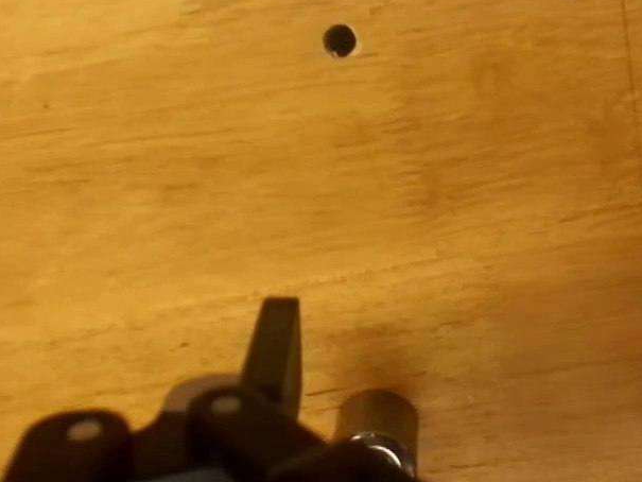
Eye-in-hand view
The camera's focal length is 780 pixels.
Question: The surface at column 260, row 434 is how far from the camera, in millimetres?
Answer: 107 mm.

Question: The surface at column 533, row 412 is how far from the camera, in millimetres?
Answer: 241 mm.

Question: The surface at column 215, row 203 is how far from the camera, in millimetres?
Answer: 238 mm.

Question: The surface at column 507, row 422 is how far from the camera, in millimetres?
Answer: 243 mm.

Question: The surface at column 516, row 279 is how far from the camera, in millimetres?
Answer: 230 mm.

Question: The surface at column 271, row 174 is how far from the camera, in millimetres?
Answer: 233 mm.

